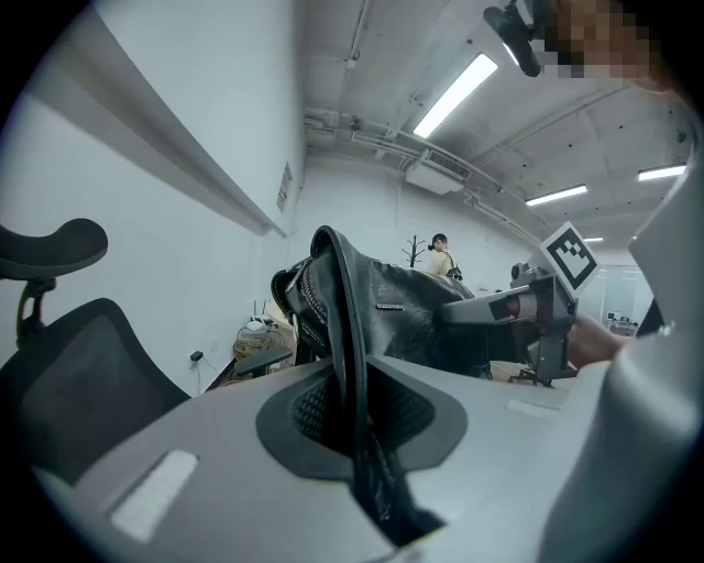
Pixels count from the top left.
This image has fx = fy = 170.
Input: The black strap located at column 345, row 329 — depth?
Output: 85 millimeters
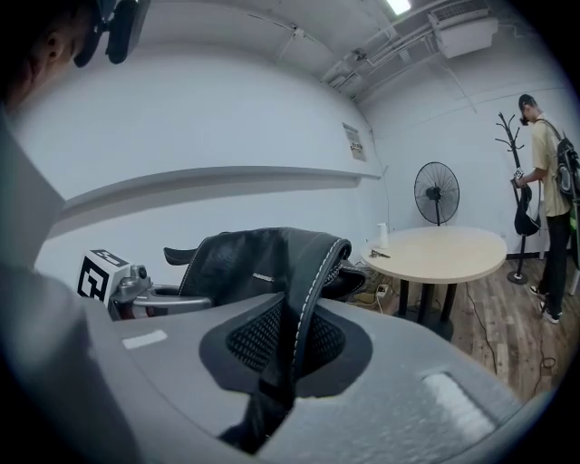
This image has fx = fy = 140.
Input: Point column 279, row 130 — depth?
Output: 962 millimeters
